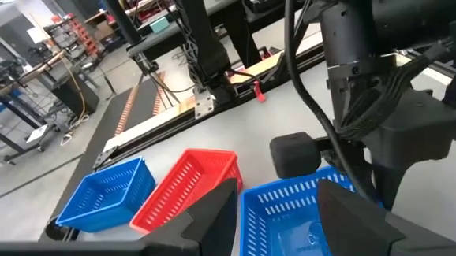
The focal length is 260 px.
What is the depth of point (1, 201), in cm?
304.5
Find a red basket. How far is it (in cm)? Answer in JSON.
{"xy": [203, 166], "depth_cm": 44.8}
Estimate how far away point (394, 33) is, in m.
0.174
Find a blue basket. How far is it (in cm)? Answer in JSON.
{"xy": [113, 192], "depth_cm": 54.1}
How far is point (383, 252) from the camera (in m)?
0.060
